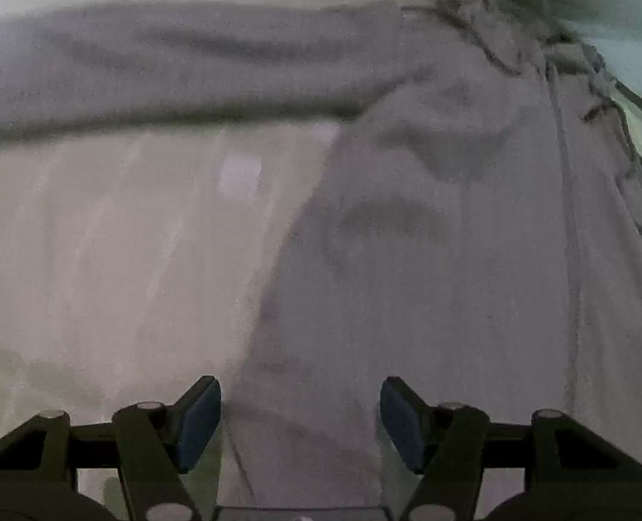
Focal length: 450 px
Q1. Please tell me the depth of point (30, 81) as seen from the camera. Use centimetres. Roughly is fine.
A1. 20 cm.

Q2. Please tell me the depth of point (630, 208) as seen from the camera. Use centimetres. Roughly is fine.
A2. 32 cm.

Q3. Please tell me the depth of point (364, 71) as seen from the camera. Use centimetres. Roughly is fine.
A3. 26 cm.

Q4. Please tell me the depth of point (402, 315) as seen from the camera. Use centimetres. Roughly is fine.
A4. 20 cm.

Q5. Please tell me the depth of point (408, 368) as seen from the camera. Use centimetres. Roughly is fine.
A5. 19 cm.

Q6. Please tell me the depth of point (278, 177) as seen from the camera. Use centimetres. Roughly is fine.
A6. 22 cm.

